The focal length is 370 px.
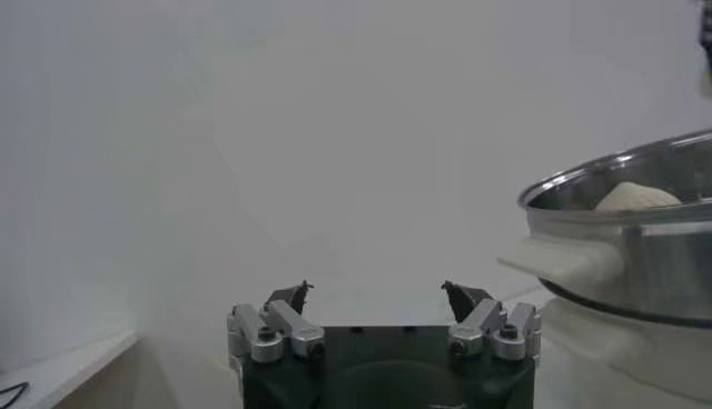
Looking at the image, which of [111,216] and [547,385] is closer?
[547,385]

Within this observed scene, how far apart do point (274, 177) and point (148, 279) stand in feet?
0.93

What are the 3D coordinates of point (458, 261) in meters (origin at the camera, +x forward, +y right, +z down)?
(0.646, 0.178, 0.098)

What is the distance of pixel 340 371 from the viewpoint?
139mm

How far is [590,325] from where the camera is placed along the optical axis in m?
0.27

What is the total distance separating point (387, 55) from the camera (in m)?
0.60

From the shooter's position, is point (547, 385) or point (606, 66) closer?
point (547, 385)

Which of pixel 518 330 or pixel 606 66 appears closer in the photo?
pixel 518 330

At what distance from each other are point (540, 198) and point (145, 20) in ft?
2.06

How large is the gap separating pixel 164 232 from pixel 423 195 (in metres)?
0.45

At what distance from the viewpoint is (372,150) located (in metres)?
0.62

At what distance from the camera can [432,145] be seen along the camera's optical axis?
2.029ft

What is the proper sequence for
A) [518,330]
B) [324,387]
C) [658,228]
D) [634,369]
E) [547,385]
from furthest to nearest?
[547,385] → [634,369] → [658,228] → [518,330] → [324,387]

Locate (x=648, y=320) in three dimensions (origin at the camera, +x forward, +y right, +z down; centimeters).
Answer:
(22.7, 18.2, 7.2)

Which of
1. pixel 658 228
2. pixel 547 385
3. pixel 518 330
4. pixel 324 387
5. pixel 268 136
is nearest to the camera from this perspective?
pixel 324 387

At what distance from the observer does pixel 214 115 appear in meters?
0.60

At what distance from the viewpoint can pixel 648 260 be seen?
21.7cm

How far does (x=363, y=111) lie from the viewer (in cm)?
60.7

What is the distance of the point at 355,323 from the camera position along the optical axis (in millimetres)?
653

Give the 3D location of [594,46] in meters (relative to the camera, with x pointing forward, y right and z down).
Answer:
(0.602, 0.393, -0.266)

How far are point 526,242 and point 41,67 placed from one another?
740mm

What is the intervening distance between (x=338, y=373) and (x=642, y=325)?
0.21 metres

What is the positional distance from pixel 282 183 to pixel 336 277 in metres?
0.19
